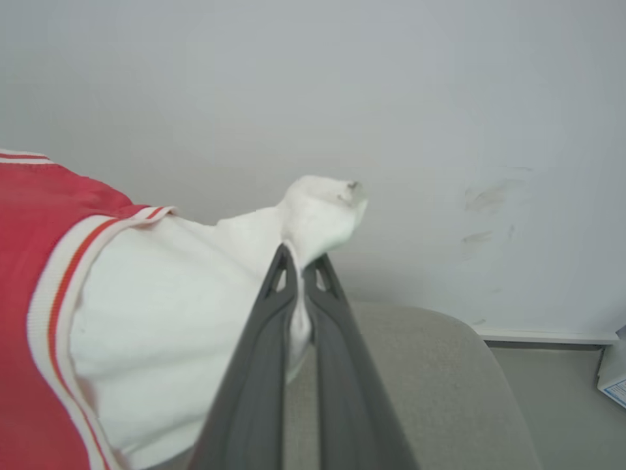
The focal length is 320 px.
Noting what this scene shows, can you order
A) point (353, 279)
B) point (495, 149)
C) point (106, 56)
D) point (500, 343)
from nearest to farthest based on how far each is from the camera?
point (106, 56) → point (495, 149) → point (353, 279) → point (500, 343)

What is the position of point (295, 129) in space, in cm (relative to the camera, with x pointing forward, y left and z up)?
(41.8, 2.4, 14.0)

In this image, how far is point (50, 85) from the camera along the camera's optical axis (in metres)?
0.356

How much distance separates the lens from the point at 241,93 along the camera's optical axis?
0.383m

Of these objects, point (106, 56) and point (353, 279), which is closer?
point (106, 56)

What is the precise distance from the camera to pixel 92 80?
0.357m

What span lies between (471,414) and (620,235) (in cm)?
47.9

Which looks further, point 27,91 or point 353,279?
point 353,279

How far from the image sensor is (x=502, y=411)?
1.303 feet

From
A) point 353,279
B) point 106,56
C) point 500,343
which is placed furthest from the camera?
point 500,343

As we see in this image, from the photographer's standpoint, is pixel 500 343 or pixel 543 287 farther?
pixel 500 343

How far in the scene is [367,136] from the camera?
43.1 centimetres

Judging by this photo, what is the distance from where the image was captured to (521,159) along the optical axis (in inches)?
18.50

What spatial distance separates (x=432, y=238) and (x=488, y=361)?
20.8 cm

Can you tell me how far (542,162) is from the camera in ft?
1.558

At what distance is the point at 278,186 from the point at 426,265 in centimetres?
32.3

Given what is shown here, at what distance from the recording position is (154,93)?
0.374m

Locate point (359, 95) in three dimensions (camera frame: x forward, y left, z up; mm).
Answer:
(395, -58, 174)

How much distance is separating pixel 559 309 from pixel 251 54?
82.7cm

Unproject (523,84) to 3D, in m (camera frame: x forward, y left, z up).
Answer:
(0.398, -0.263, 0.188)

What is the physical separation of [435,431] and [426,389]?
0.047 meters

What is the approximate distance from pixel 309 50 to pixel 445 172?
0.260 meters

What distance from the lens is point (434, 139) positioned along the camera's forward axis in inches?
17.34
